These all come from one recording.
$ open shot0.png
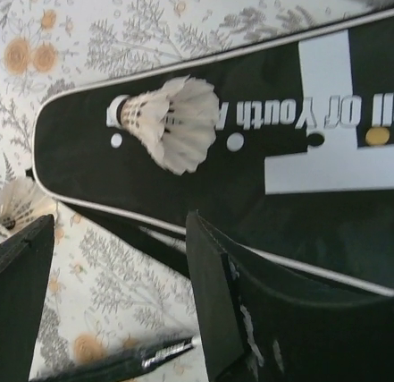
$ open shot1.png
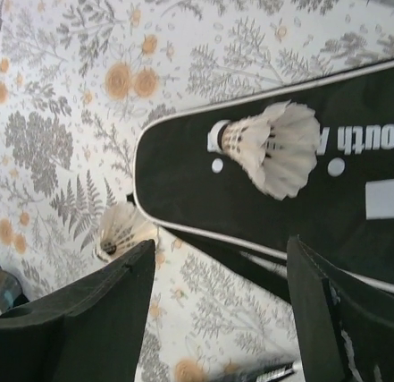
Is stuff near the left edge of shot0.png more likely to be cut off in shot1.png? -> no
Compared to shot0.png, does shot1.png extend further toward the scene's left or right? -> left
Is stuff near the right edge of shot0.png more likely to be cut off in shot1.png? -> yes
